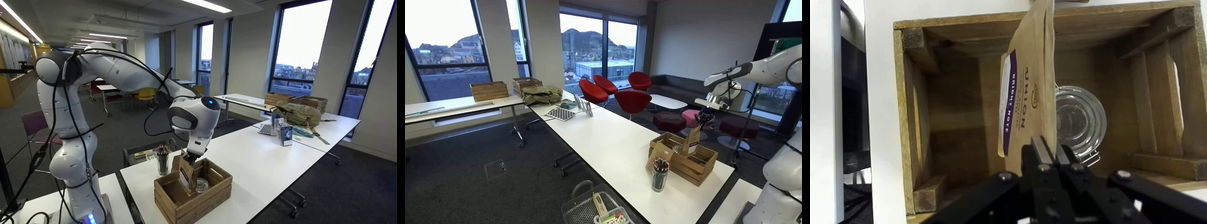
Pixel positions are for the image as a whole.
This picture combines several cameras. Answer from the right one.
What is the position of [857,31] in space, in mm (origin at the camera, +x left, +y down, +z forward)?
(456, -242, 803)

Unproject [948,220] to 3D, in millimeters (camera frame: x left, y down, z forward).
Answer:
(20, 37, 90)

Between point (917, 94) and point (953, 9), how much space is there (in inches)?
6.97

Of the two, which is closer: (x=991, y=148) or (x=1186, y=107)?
(x=1186, y=107)

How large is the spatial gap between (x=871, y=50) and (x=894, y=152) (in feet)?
0.546

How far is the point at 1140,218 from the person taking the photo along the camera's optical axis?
3.45 inches

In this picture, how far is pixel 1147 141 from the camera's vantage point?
17.18 inches

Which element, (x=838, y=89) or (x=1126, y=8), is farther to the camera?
(x=838, y=89)

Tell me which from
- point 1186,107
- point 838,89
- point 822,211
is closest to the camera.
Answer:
point 1186,107

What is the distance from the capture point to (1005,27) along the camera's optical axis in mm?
329

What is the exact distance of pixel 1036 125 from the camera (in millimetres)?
181

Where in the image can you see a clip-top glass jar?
(1081,118)

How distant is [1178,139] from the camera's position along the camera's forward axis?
1.223 feet

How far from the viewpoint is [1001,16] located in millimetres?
309

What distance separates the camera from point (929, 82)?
42.8 centimetres

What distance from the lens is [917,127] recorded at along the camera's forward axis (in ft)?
1.101

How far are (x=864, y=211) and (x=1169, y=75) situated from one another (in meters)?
1.178

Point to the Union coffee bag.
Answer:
(1030,102)

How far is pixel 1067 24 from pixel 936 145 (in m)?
0.255
